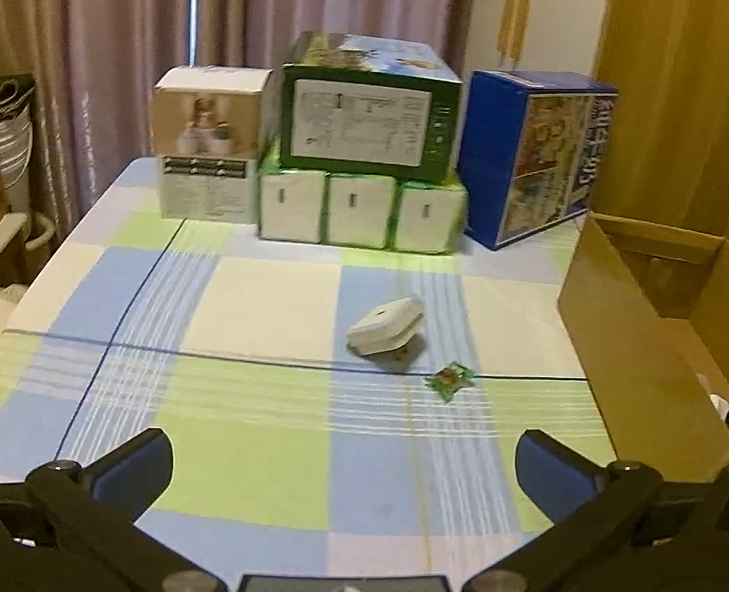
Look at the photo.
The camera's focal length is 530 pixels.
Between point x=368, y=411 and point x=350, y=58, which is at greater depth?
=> point x=350, y=58
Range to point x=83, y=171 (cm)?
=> 155.9
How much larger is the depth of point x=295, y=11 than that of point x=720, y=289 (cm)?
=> 84.1
